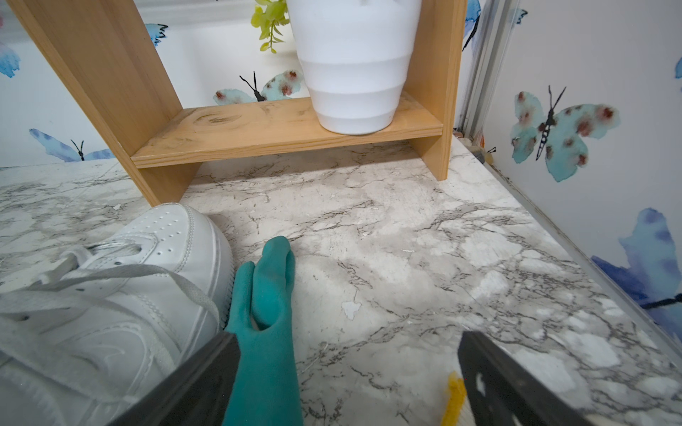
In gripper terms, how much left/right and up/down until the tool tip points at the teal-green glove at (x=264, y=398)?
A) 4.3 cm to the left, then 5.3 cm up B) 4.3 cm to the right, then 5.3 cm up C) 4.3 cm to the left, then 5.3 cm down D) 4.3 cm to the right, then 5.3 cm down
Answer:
C)
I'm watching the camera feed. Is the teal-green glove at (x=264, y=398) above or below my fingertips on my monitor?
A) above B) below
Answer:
B)
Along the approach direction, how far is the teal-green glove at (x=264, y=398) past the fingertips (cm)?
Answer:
0.9 cm
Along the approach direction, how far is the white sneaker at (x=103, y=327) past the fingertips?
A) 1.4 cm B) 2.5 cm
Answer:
A)
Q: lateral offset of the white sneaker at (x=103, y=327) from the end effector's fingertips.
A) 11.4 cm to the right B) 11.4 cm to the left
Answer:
B)
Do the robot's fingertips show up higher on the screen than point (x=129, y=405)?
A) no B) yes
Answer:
B)
